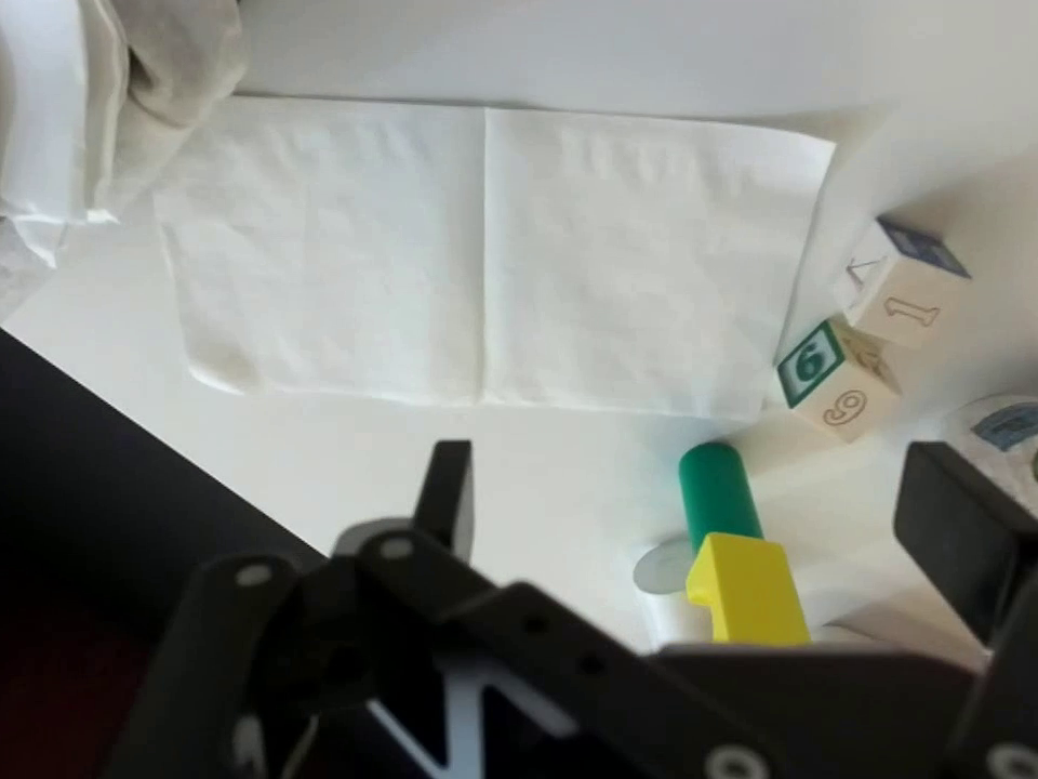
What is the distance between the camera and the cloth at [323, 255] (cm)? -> 30.8 cm
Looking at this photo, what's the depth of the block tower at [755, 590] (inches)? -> 11.2 in
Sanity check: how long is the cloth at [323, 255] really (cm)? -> 24.3 cm
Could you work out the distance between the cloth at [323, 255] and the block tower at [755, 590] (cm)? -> 20.4 cm
